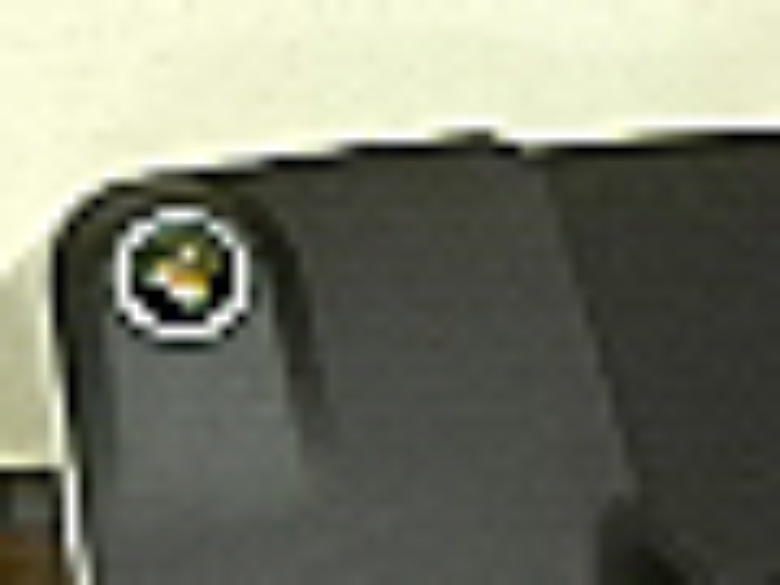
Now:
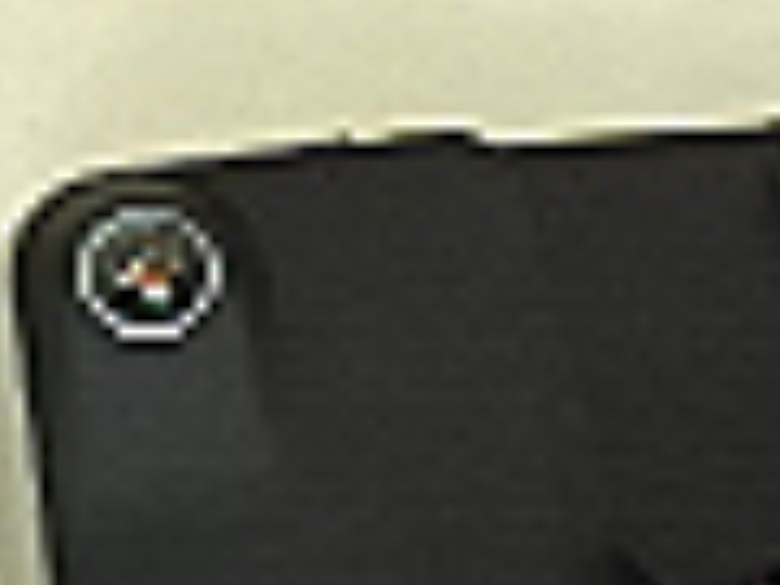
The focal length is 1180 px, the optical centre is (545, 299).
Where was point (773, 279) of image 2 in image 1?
out of view
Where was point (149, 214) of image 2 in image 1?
[183, 215]
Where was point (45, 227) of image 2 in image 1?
[83, 227]
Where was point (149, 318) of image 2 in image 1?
[182, 318]
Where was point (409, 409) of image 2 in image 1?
[437, 409]
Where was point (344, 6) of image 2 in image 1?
[373, 9]
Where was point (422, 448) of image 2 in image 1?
[450, 448]
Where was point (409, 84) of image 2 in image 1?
[437, 86]
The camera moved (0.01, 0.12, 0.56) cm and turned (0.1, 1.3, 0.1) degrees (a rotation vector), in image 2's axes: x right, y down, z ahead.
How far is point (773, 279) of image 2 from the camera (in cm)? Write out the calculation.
Match in image 1: out of view, so can't triangulate
Estimated depth ~ 61.3 cm
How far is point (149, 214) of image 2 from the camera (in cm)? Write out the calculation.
Match in image 1: (183, 215)
Lens distortion: small
Without the rotation = (183, 215) rotated by (-0.1, -1.3, -0.1) degrees = (153, 217)
Parallax in x = 153 - 149 = 4 px, too small to triangulate
Estimated depth ~ 47.1 cm
